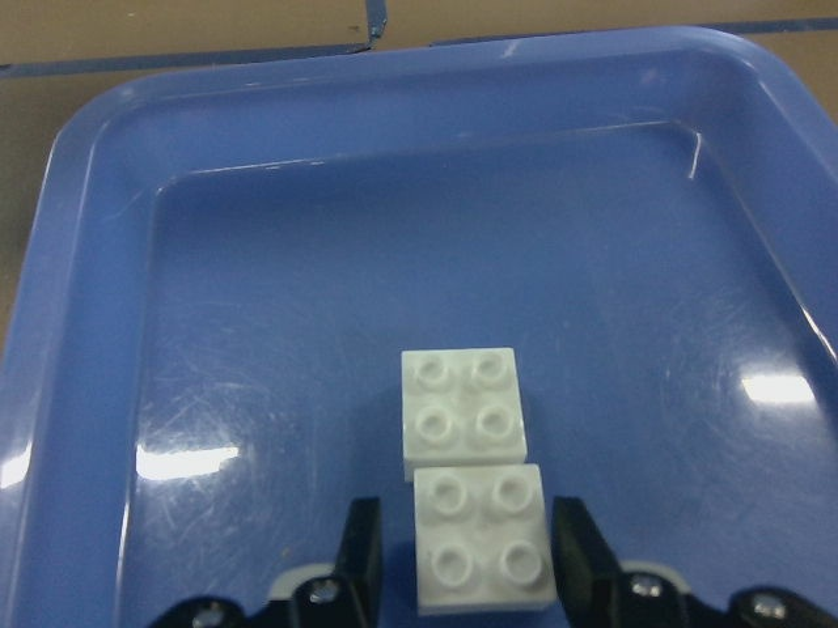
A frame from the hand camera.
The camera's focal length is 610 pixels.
The fingertips will meet the tray at pixel (600, 203) after a gripper-frame move of 5.5 cm right, 9.1 cm up and 8.0 cm forward.
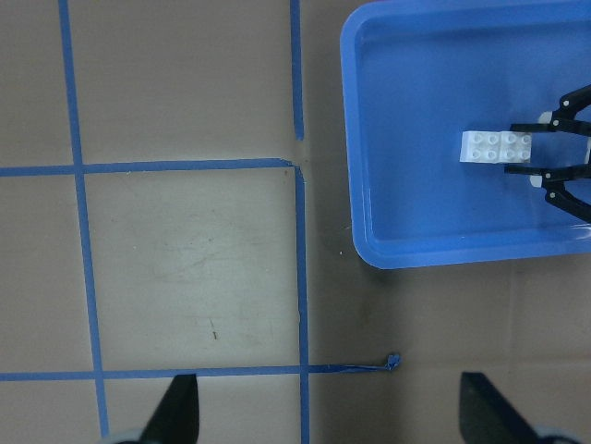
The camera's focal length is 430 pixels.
The fingertips will meet the tray at pixel (434, 73) after a gripper-frame move of 12.9 cm right, 18.2 cm up and 31.6 cm forward.
